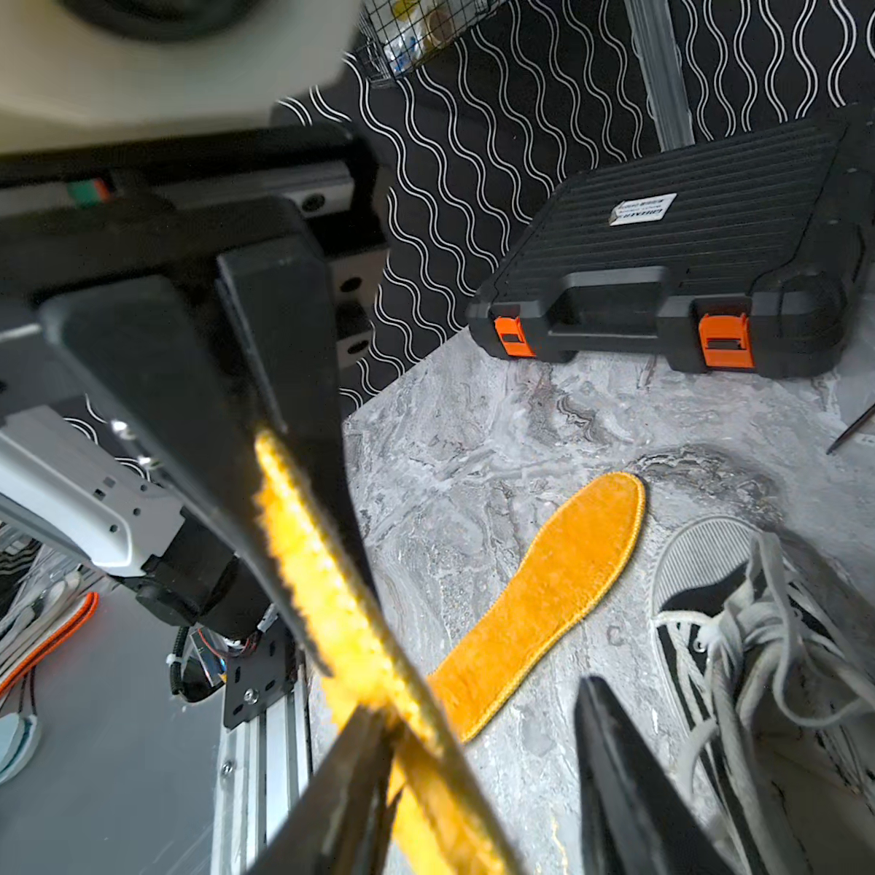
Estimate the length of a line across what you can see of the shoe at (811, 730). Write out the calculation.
Real size ≈ 7.9 cm
Endpoints: (719, 802), (874, 683)
Apparent size = √((874 - 719)² + (802 - 683)²) = 195 px
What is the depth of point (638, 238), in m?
0.497
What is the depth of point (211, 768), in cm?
42.3
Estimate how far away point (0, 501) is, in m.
0.353
